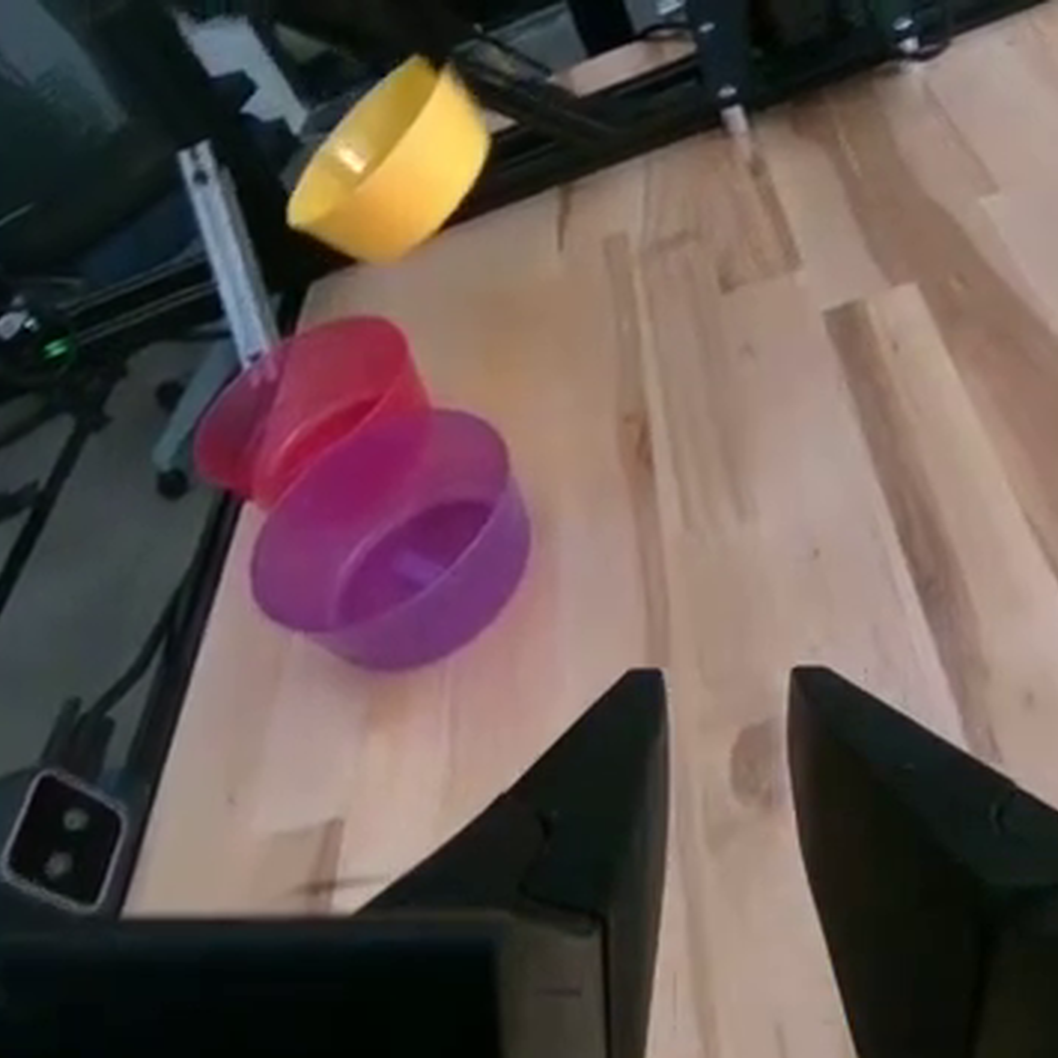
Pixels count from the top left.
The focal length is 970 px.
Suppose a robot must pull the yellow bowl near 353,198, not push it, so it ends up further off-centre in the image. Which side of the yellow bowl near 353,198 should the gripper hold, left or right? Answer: left
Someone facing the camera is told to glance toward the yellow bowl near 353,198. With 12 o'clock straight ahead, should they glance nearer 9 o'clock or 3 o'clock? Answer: 3 o'clock
